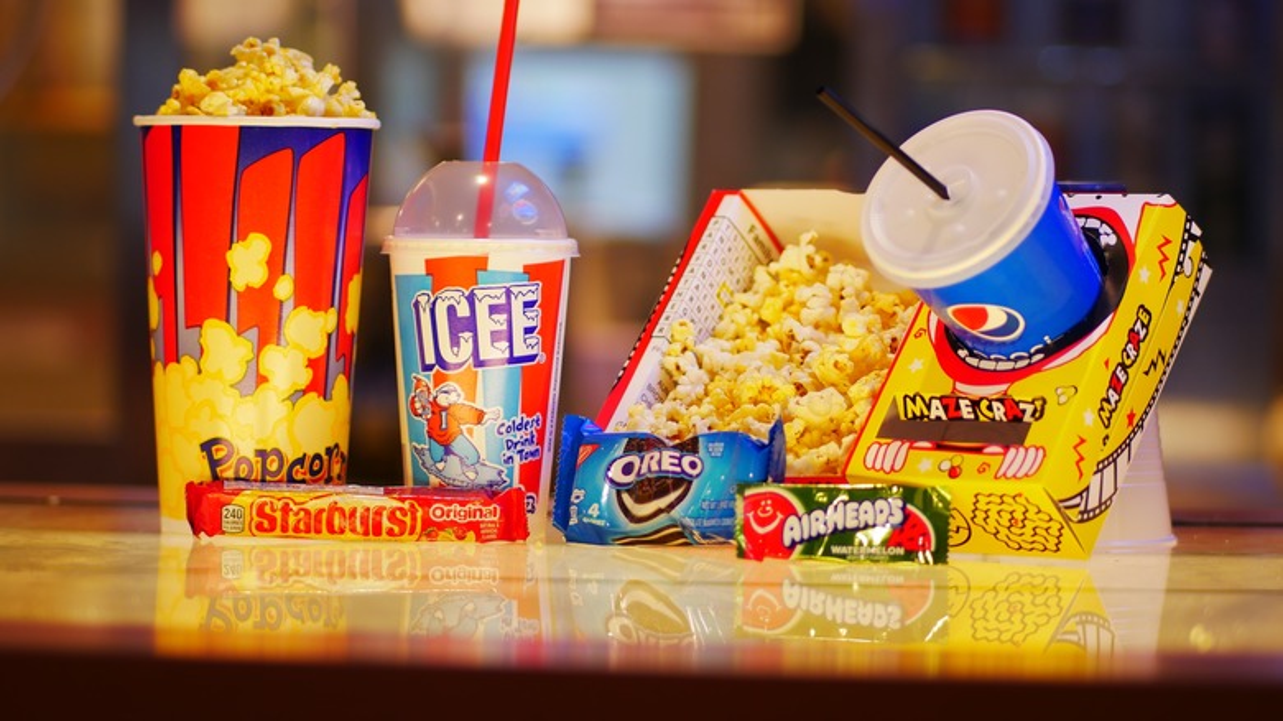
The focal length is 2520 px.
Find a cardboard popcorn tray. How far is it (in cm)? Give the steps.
Position in the image: (958, 397)
Edge pixels: (657, 303), (1155, 402)
Size in the image = √((1155 - 657)² + (402 - 303)²) = 508 px
Actual size ≈ 22.3 cm
Distance from the camera = focal length × actual size / size in the image = 2520 × 22.3 / 508 = 110.6 cm
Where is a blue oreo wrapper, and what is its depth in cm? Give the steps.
Position in the image: (657, 484)
Edge pixels: (555, 493), (783, 473)
Size in the image = √((783 - 555)² + (493 - 473)²) = 229 px
Actual size ≈ 10.3 cm
Distance from the camera = focal length × actual size / size in the image = 2520 × 10.3 / 229 = 113.3 cm
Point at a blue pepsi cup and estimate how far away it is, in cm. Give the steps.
Position in the image: (984, 236)
Edge pixels: (912, 137), (1060, 338)
Size in the image = √((1060 - 912)² + (338 - 137)²) = 250 px
Actual size ≈ 10.5 cm
Distance from the camera = focal length × actual size / size in the image = 2520 × 10.5 / 250 = 105.8 cm
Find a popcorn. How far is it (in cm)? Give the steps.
Position in the image: (783, 361)
Edge pixels: (625, 427), (912, 298)
Size in the image = √((912 - 625)² + (427 - 298)²) = 315 px
Actual size ≈ 15.0 cm
Distance from the camera = focal length × actual size / size in the image = 2520 × 15.0 / 315 = 120.0 cm
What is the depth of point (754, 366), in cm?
120.5
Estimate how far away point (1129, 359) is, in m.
1.091
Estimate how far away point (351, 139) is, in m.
1.173
